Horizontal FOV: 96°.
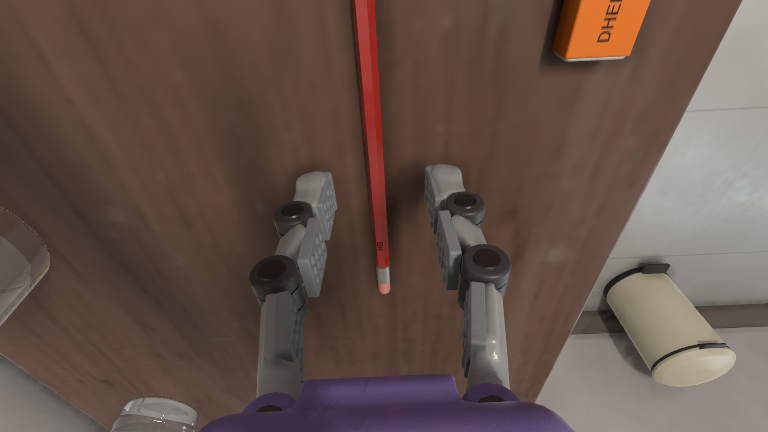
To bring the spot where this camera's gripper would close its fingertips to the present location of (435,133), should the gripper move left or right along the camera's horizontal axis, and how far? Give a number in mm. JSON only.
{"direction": "right", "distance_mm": 24}

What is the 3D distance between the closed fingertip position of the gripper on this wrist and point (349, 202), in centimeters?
4.6

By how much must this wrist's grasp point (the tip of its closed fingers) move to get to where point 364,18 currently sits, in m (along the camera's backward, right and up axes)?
(0.014, -0.005, 0.062)

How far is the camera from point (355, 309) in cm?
22.9

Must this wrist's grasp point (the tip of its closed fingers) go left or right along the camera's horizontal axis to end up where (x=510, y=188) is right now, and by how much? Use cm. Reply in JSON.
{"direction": "right", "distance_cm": 6.3}

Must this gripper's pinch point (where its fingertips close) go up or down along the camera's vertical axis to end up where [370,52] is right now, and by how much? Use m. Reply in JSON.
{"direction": "up", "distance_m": 0.054}

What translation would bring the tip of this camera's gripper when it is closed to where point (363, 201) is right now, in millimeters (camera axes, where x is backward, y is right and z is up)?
(-43, -9, 4)

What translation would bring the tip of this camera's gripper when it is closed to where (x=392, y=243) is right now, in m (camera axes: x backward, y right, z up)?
(-0.061, 0.006, -0.019)

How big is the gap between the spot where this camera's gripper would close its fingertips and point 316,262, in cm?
3.5

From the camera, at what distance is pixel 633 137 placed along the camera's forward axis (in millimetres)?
154

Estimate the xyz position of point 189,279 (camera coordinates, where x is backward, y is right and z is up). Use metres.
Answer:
(-0.208, -0.116, -0.038)

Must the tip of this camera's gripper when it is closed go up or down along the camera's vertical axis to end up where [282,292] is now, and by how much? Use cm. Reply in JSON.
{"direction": "down", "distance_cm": 2.3}

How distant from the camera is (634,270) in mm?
1395

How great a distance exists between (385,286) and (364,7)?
0.14m

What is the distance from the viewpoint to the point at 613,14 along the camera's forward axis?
11.3 cm

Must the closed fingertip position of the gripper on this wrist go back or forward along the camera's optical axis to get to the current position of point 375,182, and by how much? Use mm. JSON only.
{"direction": "forward", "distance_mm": 27}

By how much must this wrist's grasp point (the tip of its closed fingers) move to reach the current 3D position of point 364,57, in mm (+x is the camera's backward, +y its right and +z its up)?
(6, -5, 53)

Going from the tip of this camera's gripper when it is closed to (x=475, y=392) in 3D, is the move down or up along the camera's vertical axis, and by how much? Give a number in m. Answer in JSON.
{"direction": "down", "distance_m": 0.038}
